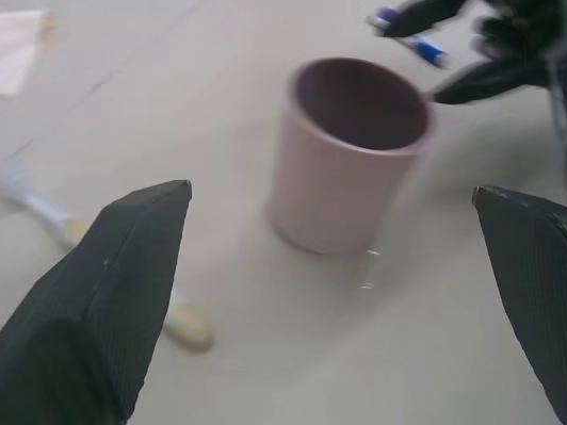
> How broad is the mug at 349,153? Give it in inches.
About 2.6in across.
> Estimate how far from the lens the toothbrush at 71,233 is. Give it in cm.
The toothbrush at 71,233 sits about 23.3cm away.
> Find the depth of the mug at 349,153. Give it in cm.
Estimated at 18.9cm.
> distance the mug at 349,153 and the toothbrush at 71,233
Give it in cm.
I'd say 16.2cm.
